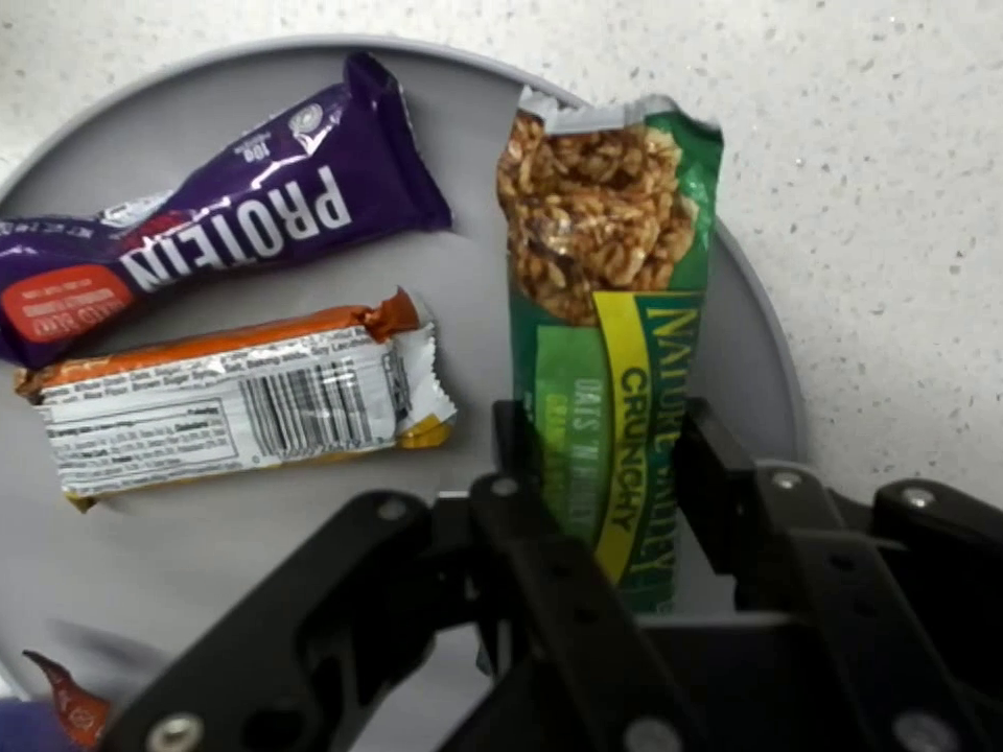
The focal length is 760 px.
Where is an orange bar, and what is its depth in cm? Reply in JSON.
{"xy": [237, 413], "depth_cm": 20.7}
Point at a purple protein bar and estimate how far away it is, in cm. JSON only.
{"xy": [237, 226], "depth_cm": 19.2}
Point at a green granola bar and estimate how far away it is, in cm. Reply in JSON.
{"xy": [607, 226], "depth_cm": 14.2}
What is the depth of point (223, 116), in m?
0.20
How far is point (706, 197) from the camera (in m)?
0.14
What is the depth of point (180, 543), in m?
0.25
